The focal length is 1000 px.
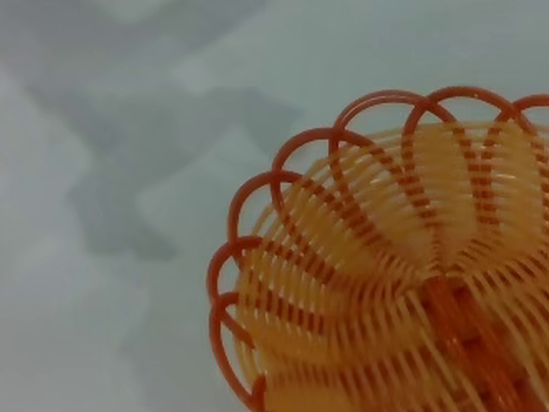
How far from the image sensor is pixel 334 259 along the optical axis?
0.907ft

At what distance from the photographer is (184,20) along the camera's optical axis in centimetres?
43.0

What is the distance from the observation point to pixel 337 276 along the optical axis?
274 mm

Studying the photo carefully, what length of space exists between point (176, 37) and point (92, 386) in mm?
180

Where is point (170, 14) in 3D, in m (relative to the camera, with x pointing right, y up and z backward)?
(-0.043, 0.080, -0.437)

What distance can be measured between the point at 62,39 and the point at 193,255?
0.544ft

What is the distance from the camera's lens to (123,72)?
411 mm

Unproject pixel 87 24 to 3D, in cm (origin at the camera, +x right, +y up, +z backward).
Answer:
(-7.9, 7.7, -44.9)

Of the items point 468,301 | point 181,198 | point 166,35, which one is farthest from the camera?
point 166,35

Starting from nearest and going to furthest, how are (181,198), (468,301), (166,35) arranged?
(468,301), (181,198), (166,35)

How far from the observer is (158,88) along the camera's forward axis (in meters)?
0.395

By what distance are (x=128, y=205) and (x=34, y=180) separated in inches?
1.78

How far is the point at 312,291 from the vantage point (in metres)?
0.268

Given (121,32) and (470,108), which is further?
(121,32)

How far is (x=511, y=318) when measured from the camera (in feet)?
0.807

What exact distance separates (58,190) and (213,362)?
0.365 feet

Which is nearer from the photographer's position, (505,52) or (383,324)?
(383,324)

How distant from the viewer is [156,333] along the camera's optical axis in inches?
11.59

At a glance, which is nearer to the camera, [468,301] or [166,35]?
[468,301]

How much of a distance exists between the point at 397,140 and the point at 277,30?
133mm

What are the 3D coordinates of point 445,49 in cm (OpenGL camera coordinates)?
(6.2, 5.7, -36.4)

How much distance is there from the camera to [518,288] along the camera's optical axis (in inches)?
9.97

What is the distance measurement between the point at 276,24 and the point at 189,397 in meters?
0.186
